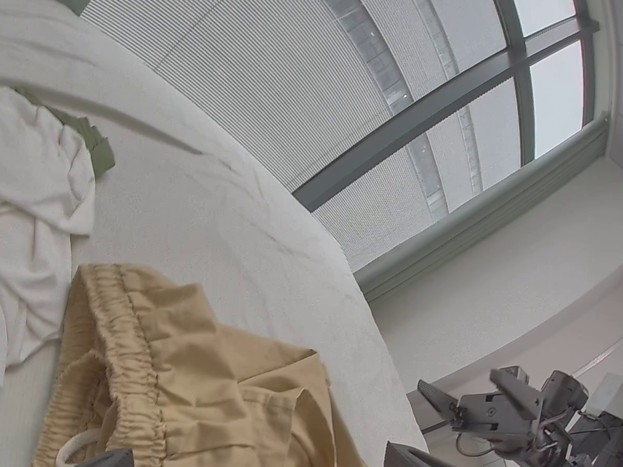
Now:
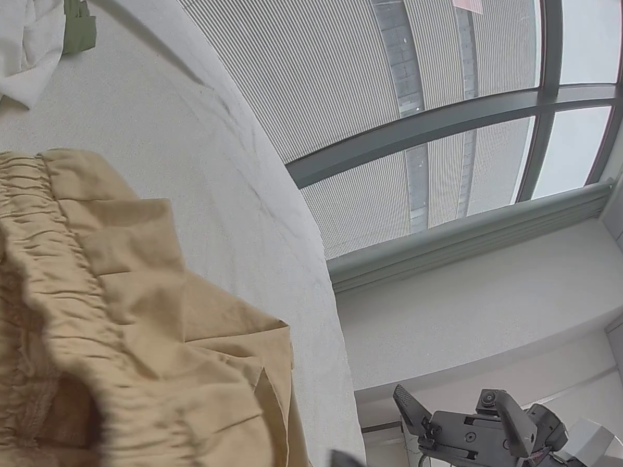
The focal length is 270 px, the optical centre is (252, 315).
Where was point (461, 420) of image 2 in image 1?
[483, 399]
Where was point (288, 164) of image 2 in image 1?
[298, 190]
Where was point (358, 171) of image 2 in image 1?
[365, 178]
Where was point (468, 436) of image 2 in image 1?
[489, 411]
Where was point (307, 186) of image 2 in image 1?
[321, 205]
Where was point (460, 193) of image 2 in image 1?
[470, 168]
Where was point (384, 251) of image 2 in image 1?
[410, 246]
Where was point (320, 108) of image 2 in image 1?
[313, 129]
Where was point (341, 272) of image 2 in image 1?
[375, 278]
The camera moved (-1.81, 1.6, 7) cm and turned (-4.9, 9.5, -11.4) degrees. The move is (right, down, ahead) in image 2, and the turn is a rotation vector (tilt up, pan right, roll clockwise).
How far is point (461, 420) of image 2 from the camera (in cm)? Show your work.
In image 1: (483, 399)
Lens distortion: too large to triangulate
Estimated depth ~ 22.3 cm
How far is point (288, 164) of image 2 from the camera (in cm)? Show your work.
In image 1: (298, 190)
Lens distortion: too large to triangulate
Estimated depth ~ 132.1 cm
